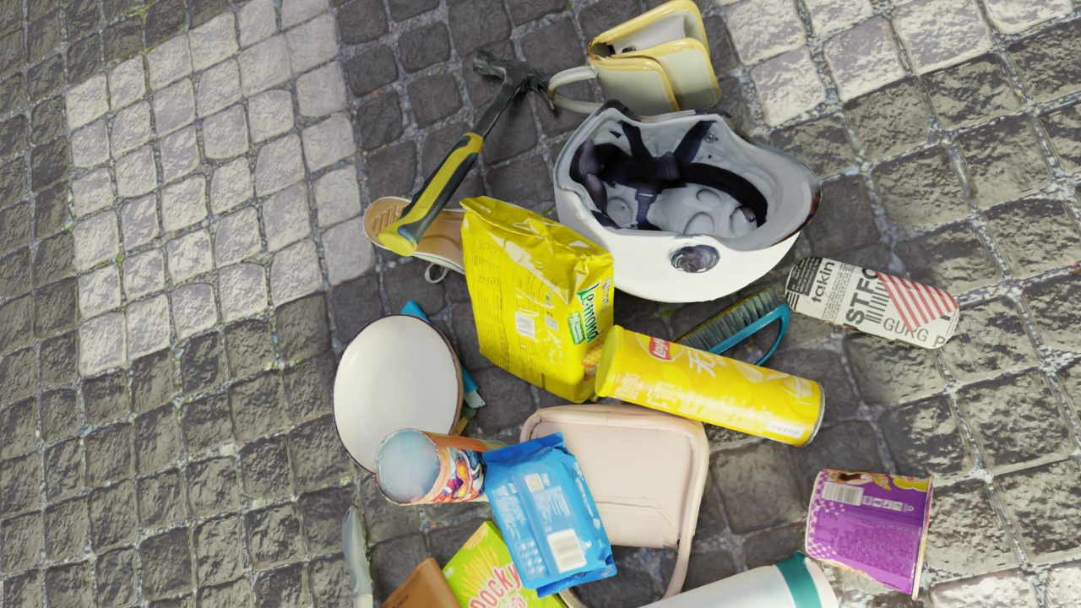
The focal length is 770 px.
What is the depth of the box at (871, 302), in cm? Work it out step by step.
Opposite edges: (786, 279), (957, 326)
True span across the line of sight ≈ 17.7 cm
Span in the image = √((957 − 786)² + (326 − 279)²) = 177 px
Depth = focal length × true span / span in the image = 770 × 17.7 / 177 = 77.0 cm
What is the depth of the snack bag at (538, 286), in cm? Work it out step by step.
Opposite edges: (461, 200), (594, 397)
True span across the line of sight ≈ 24.7 cm
Span in the image = √((594 − 461)² + (397 − 200)²) = 238 px
Depth = focal length × true span / span in the image = 770 × 24.7 / 238 = 79.9 cm
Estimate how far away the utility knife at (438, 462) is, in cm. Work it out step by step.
Opposite edges: (376, 469), (485, 469)
True span across the line of sight ≈ 12.9 cm
Span in the image = 485 − 376 = 109 px
Depth = focal length × true span / span in the image = 770 × 12.9 / 109 = 91.1 cm
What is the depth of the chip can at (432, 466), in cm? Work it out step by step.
Opposite edges: (375, 462), (485, 478)
True span across the line of sight ≈ 11.3 cm
Span in the image = √((485 − 375)² + (478 − 462)²) = 111 px
Depth = focal length × true span / span in the image = 770 × 11.3 / 111 = 78.4 cm
